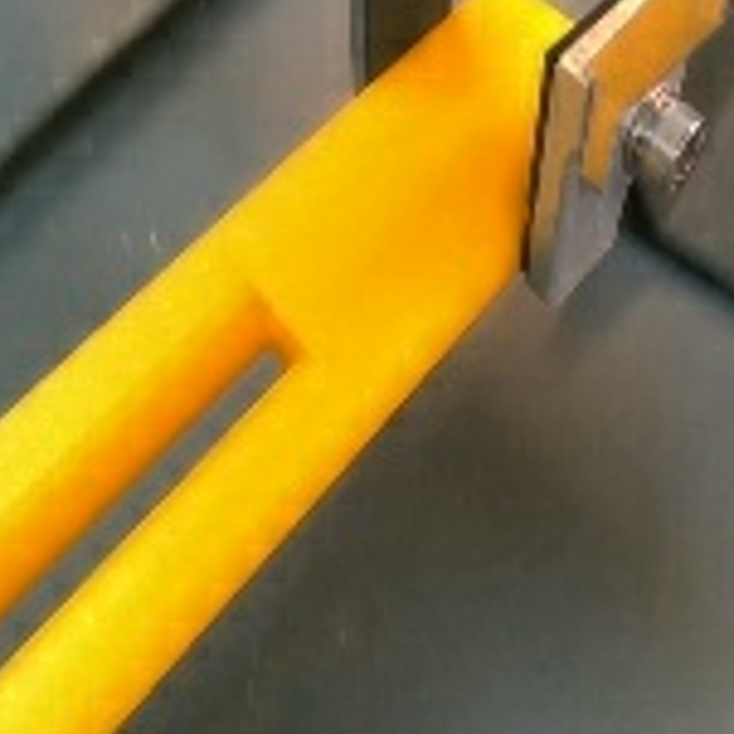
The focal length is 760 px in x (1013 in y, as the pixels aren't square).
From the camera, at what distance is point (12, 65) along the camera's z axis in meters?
0.21

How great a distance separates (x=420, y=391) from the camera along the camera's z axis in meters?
0.18

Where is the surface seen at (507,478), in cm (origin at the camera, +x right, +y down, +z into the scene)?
(3.1, 1.8, 16.6)

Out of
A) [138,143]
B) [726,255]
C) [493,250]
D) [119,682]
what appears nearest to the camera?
[119,682]

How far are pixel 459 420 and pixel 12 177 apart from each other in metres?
0.13

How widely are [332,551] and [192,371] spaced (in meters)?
0.05

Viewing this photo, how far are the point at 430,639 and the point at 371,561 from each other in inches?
0.68

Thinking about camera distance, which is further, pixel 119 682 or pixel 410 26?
pixel 410 26

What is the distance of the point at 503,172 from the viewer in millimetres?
131

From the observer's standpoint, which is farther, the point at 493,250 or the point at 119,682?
the point at 493,250

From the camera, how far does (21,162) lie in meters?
0.21

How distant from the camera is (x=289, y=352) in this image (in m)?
0.12

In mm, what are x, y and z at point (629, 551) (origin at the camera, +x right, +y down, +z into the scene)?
(55, 29, 157)

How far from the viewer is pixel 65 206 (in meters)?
0.21

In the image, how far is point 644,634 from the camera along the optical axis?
0.489ft

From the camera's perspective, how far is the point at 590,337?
0.18m

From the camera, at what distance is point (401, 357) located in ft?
0.40

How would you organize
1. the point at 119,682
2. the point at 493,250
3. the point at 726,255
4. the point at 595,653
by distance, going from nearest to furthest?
the point at 119,682, the point at 493,250, the point at 595,653, the point at 726,255

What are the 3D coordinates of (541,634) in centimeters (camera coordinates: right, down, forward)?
(3.5, 4.0, 15.1)

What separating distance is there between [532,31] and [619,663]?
0.309ft

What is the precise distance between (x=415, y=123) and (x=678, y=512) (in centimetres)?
8.4

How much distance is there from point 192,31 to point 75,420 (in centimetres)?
14.9

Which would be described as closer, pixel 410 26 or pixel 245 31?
pixel 410 26
